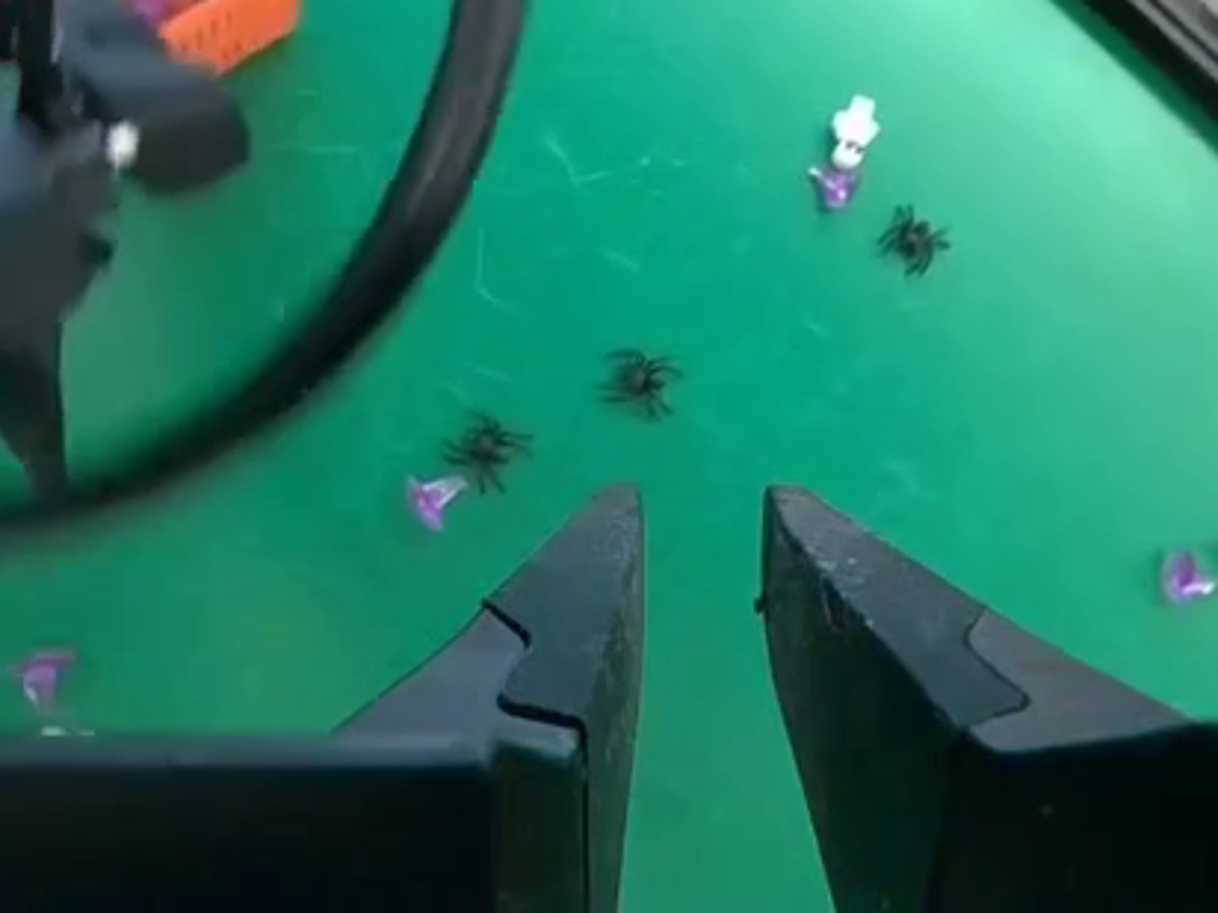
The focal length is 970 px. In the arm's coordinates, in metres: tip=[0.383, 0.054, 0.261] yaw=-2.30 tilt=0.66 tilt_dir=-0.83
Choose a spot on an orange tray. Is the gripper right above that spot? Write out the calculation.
Orange tray: pixel (240, 13)
Where the gripper would land: (604, 635)
Error right in the picture ≈ -0.148 m
Error up in the picture ≈ 0.234 m
Picture right, in the arm's axes = (cos(yaw), sin(yaw)) = (cos(-2.30), sin(-2.30)) = (-0.666, -0.746)
Picture up, in the arm's axes = (-sin(yaw), cos(yaw)) = (0.746, -0.666)
Move = error right × picture right + error up × picture up = -0.148 × (-0.666, -0.746) + 0.234 × (0.746, -0.666) = (0.273, -0.045) m
Target = tip + move = (0.383, 0.054) + (0.273, -0.045) = (0.656, 0.009) m
Distance to move = √(0.273² + (-0.045)²) = 0.277 m
Lined up (within 0.02 m)? 0.277 ≥ 0.02, so no
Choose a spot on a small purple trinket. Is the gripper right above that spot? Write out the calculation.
Small purple trinket: pixel (433, 494)
Where the gripper would land: (604, 635)
Error right in the picture ≈ -0.066 m
Error up in the picture ≈ 0.052 m
Picture right, in the arm's axes = (cos(yaw), sin(yaw)) = (cos(-2.30), sin(-2.30)) = (-0.666, -0.746)
Picture up, in the arm's axes = (-sin(yaw), cos(yaw)) = (0.746, -0.666)
Move = error right × picture right + error up × picture up = -0.066 × (-0.666, -0.746) + 0.052 × (0.746, -0.666) = (0.083, 0.015) m
Target = tip + move = (0.383, 0.054) + (0.083, 0.015) = (0.466, 0.069) m
Distance to move = √(0.083² + 0.015²) = 0.084 m
Lined up (within 0.02 m)? 0.084 ≥ 0.02, so no
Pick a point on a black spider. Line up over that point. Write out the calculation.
Black spider: pixel (912, 243)
Where the gripper would land: (604, 635)
Error right in the picture ≈ 0.136 m
Error up in the picture ≈ 0.171 m
Picture right, in the arm's axes = (cos(yaw), sin(yaw)) = (cos(-2.30), sin(-2.30)) = (-0.666, -0.746)
Picture up, in the arm's axes = (-sin(yaw), cos(yaw)) = (0.746, -0.666)
Move = error right × picture right + error up × picture up = 0.136 × (-0.666, -0.746) + 0.171 × (0.746, -0.666) = (0.037, -0.215) m
Target = tip + move = (0.383, 0.054) + (0.037, -0.215) = (0.420, -0.161) m
Distance to move = √(0.037² + (-0.215)²) = 0.218 m
Lined up before the move (within 0.02 m)? 0.218 ≥ 0.02, so no
